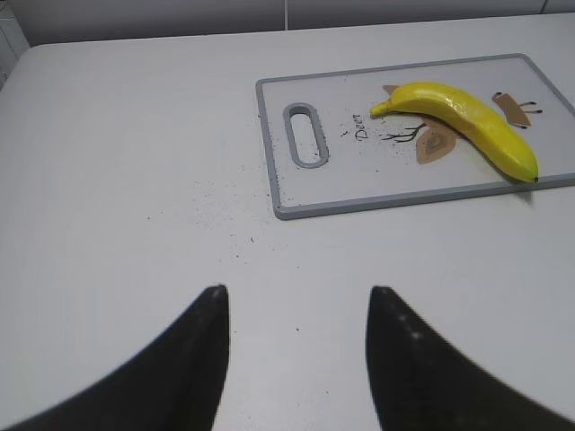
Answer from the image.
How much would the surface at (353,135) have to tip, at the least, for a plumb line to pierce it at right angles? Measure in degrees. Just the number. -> 1
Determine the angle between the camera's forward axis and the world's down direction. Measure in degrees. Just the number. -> 38
